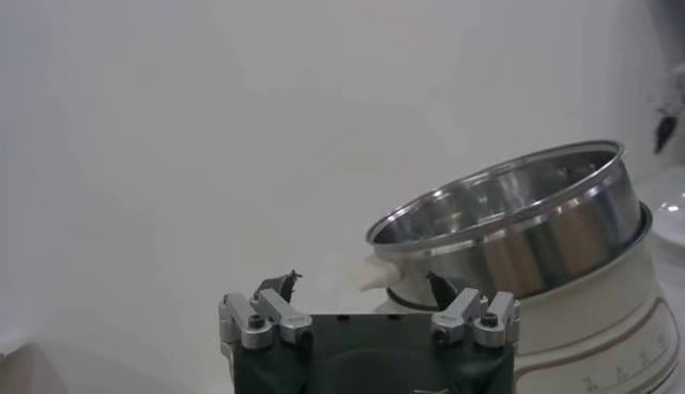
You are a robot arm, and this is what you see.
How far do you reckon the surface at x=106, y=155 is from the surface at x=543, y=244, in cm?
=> 70.0 cm
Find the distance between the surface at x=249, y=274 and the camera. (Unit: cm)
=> 69.5 cm
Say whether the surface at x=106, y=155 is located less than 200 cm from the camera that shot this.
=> yes
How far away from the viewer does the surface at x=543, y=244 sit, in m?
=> 0.293 m
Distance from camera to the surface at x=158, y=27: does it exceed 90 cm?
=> no
